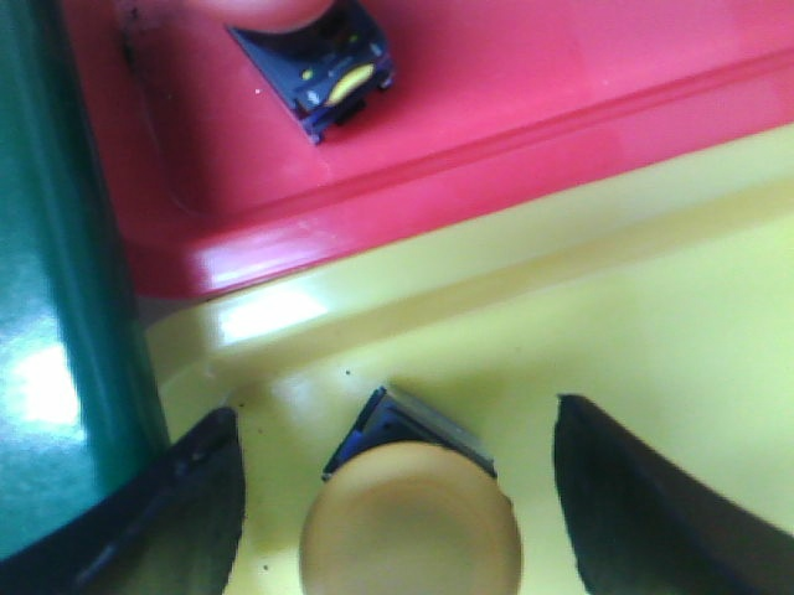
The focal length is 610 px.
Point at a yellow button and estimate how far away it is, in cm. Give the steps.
Position in the image: (410, 521)
Edge pixels: (307, 518), (514, 518)
Span in pixels = 514 - 307 = 207 px
Physical span ≈ 3.7 cm
Depth = focal length · physical span / span in pixels = 610 · 3.7 / 207 = 10.9 cm
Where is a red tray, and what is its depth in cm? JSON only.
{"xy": [522, 99], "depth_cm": 18.7}
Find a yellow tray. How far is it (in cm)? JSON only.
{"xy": [635, 291], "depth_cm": 18.4}
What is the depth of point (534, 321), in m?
0.183
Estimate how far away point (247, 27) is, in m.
0.115
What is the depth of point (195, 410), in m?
0.159
